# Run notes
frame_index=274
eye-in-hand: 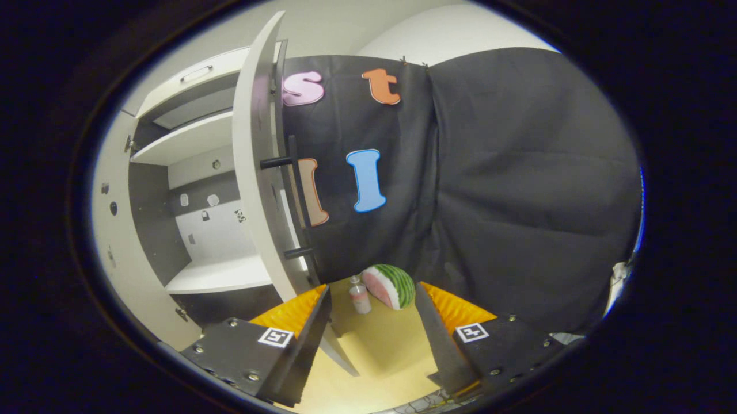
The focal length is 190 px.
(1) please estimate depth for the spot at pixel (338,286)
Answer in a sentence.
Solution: From the viewpoint of this photo, the spot at pixel (338,286) is 72.3 cm away.
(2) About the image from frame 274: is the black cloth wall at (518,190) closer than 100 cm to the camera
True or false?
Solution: true
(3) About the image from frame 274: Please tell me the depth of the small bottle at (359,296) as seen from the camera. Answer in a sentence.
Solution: The image puts the small bottle at (359,296) at a depth of 54.5 cm.
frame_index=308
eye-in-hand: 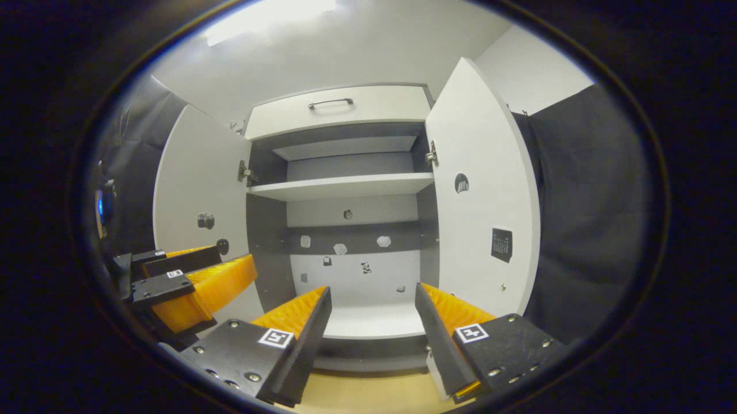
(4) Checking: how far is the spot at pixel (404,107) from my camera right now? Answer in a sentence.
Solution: From the lens, the spot at pixel (404,107) is about 32.6 cm away.
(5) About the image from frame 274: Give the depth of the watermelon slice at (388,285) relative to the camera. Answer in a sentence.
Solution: The image puts the watermelon slice at (388,285) at a depth of 56.0 cm.
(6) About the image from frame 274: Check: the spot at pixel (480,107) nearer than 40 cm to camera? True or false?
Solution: false
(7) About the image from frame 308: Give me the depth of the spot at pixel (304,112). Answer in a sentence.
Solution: The distance from the camera to the spot at pixel (304,112) is 32.7 cm.
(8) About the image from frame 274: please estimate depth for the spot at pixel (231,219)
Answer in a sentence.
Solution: The distance between the lens and the spot at pixel (231,219) is 48.9 cm.
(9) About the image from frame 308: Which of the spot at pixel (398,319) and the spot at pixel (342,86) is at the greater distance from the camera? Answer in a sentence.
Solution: Measured from the camera, the farther of the spot at pixel (398,319) and the spot at pixel (342,86) is the spot at pixel (398,319).
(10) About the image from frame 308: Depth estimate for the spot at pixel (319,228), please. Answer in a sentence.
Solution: Measured from the camera, the spot at pixel (319,228) is 57.3 cm away.
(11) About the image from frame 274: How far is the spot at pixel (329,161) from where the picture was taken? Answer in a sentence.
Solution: The spot at pixel (329,161) lies at roughly 65.9 cm from the camera.
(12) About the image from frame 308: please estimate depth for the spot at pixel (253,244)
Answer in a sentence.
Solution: Seen from the camera, the spot at pixel (253,244) lies at a depth of 36.4 cm.
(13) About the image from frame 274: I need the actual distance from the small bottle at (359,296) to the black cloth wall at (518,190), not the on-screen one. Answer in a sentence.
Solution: In the real scene, the small bottle at (359,296) and the black cloth wall at (518,190) are separated by 66.9 cm, point to point.
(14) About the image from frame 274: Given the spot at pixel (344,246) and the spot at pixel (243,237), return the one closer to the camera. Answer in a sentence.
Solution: Measured from the camera, the closer of the spot at pixel (344,246) and the spot at pixel (243,237) is the spot at pixel (243,237).
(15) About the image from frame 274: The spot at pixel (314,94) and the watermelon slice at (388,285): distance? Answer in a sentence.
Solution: In the real scene, the spot at pixel (314,94) and the watermelon slice at (388,285) are separated by 86.7 cm, point to point.
